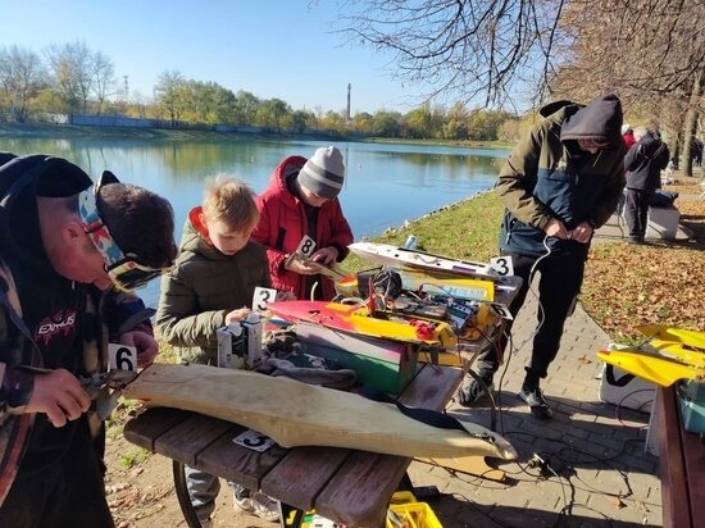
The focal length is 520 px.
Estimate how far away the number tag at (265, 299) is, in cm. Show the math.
Opposite edges: (252, 299), (276, 299)
Real size ~ 10.7 cm
Size in the image = 276 - 252 = 24 px
Depth = focal length * real size / size in the image = 520 * 10.7 / 24 = 231.8 cm
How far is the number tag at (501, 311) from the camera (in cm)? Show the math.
Opposite edges: (490, 303), (513, 320)
Real size ~ 14.1 cm
Size in the image = sqrt((513 - 490)**2 + (320 - 303)**2) = 29 px
Depth = focal length * real size / size in the image = 520 * 14.1 / 29 = 252.8 cm
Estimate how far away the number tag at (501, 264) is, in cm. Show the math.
Opposite edges: (489, 265), (513, 265)
Real size ~ 14.4 cm
Size in the image = 513 - 489 = 24 px
Depth = focal length * real size / size in the image = 520 * 14.4 / 24 = 312.0 cm
